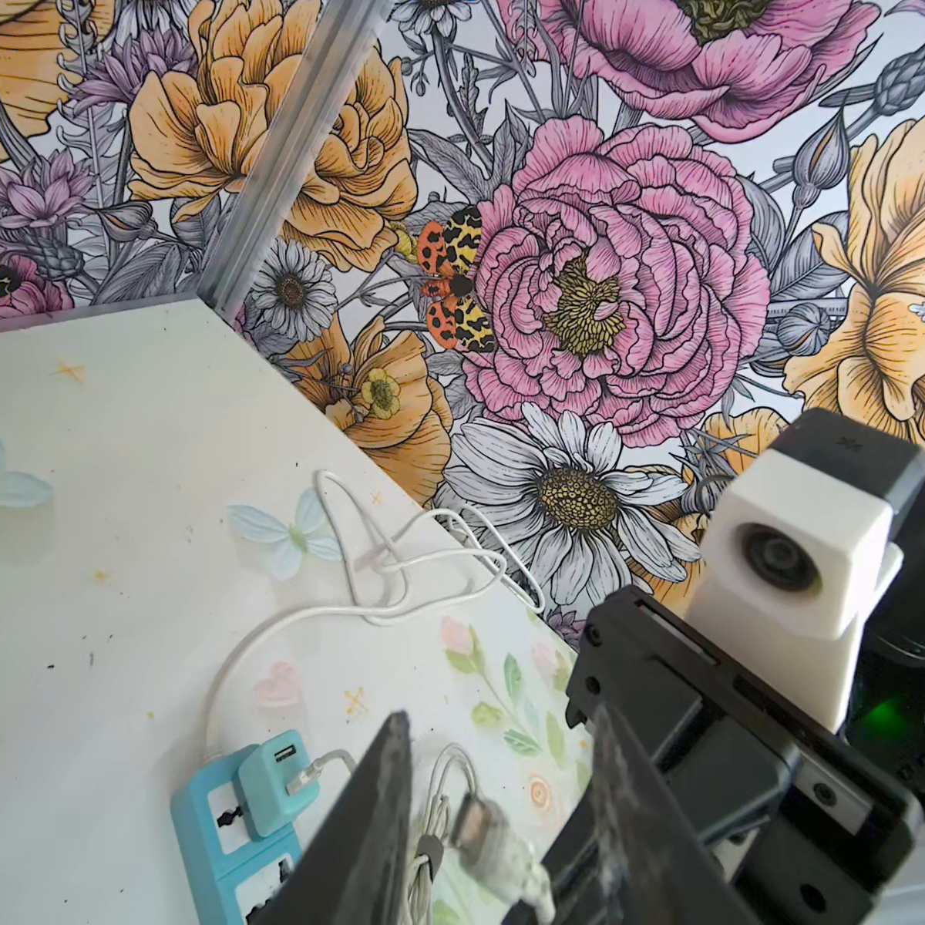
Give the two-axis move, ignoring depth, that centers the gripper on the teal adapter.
Left: 13.3cm, down: 20.3cm

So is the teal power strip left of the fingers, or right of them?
Left

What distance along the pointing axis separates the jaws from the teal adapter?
12.1cm

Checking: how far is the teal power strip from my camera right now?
30.2cm

